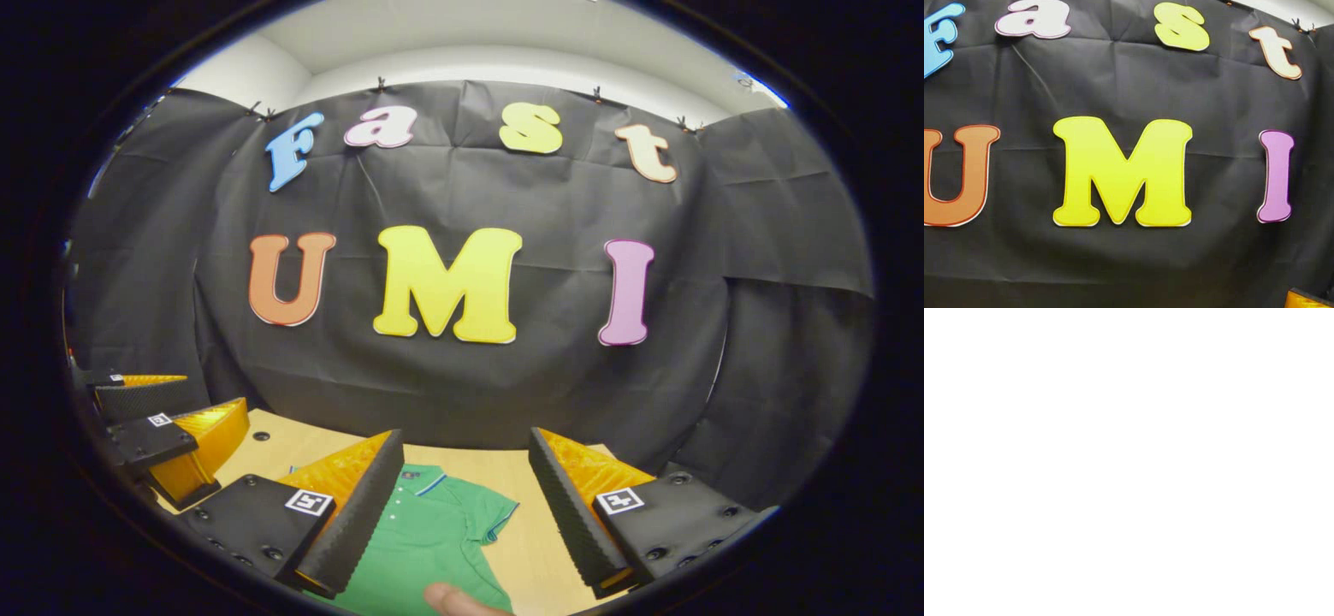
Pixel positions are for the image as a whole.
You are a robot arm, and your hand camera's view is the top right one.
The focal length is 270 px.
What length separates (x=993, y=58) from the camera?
0.68m

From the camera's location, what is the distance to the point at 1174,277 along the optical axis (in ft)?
2.03

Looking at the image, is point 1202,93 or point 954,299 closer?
point 954,299

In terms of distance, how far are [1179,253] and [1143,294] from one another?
0.499ft

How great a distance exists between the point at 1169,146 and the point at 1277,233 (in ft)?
1.34

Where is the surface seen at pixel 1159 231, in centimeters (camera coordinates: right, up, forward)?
(7.9, -21.0, 63.2)

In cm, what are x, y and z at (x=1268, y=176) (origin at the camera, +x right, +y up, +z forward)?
(38.7, -4.4, 66.9)

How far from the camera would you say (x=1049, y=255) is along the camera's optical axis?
573 mm

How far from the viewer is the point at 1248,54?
2.526ft

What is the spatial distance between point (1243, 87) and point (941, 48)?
93.2 cm

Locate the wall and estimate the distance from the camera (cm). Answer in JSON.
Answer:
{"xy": [1074, 279], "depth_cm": 57.2}

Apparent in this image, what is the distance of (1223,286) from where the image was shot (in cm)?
62.2

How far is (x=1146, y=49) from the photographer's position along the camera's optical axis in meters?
0.77

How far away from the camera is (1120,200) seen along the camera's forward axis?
2.067 feet

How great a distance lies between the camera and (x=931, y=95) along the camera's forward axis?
621mm

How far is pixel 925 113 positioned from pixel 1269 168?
38.27 inches

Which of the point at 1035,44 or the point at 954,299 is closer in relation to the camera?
the point at 954,299
